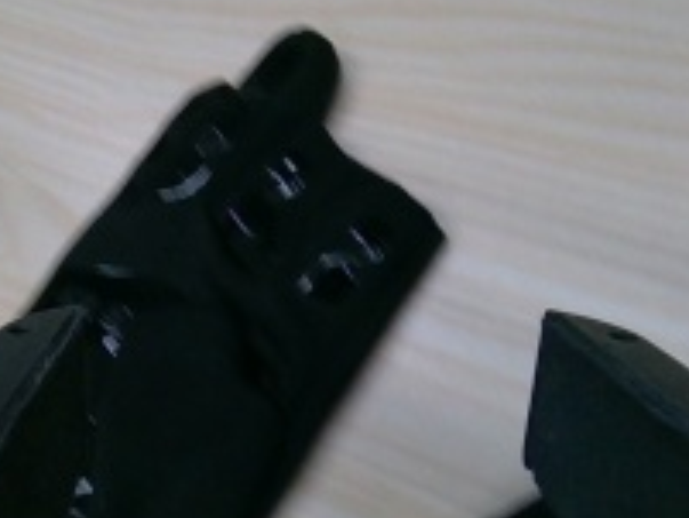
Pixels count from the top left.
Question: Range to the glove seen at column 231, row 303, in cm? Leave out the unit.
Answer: 20.1

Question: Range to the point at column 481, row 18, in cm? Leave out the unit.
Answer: 25.1

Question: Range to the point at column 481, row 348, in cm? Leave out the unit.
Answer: 20.1

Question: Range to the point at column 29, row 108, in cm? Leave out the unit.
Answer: 26.0

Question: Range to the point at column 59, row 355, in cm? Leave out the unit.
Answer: 8.4

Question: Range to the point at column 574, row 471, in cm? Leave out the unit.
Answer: 9.4

